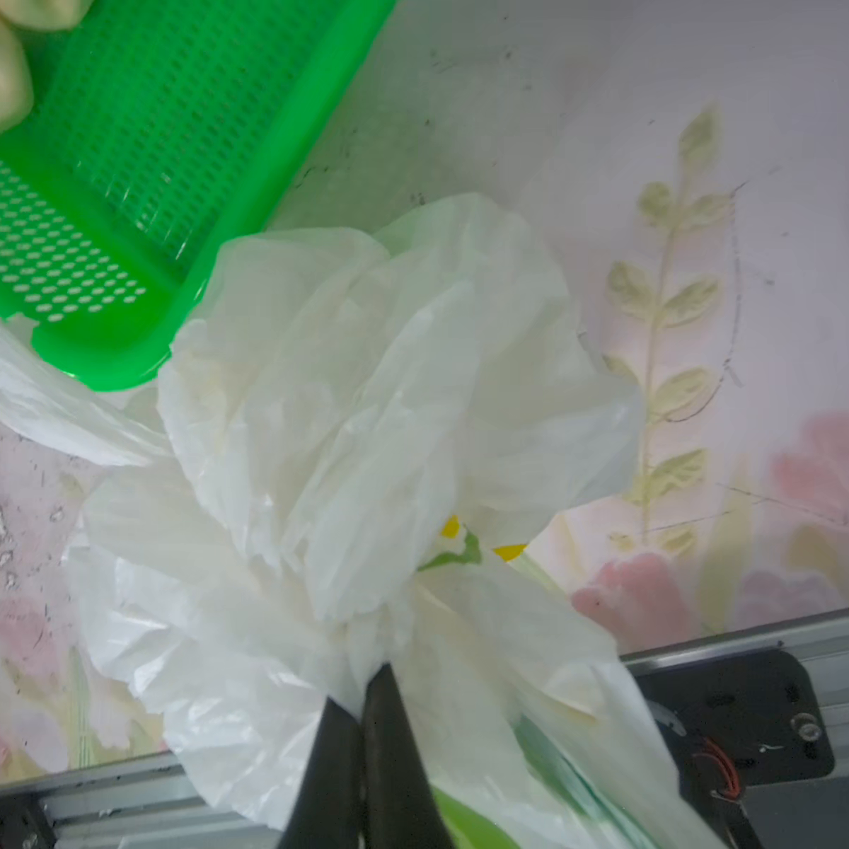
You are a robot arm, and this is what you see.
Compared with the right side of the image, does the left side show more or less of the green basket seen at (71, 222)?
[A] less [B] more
B
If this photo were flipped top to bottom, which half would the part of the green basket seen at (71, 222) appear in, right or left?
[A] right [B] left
B
